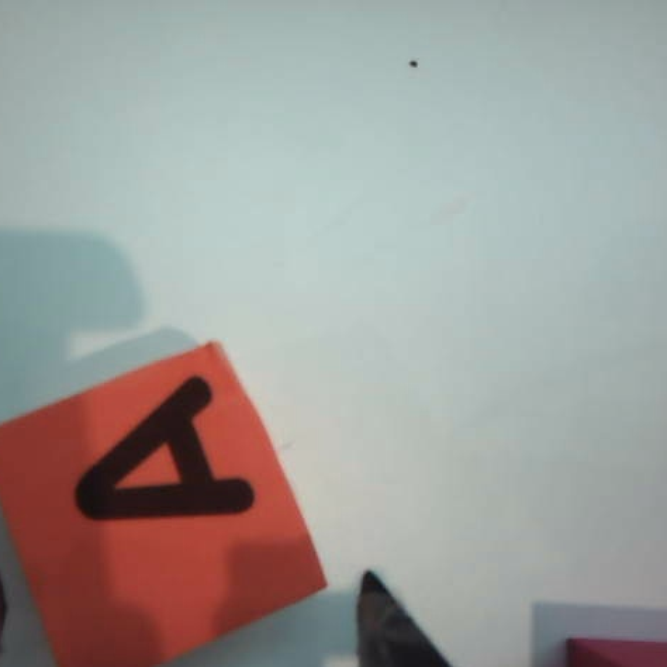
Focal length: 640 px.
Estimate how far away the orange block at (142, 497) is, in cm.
11.1
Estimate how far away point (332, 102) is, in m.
0.181
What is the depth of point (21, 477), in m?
0.112
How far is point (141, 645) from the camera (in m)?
0.110
